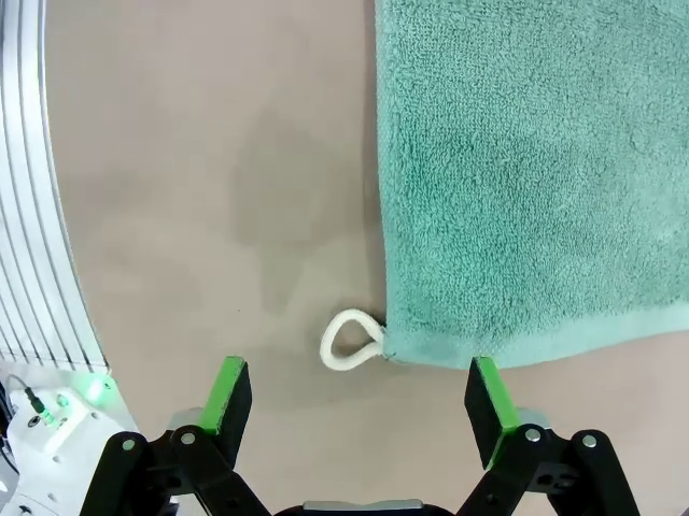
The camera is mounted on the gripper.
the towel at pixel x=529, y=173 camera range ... 14cm
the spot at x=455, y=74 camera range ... 12cm
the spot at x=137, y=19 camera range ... 11cm
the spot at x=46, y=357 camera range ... 36cm
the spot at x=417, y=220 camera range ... 15cm
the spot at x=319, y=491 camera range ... 22cm
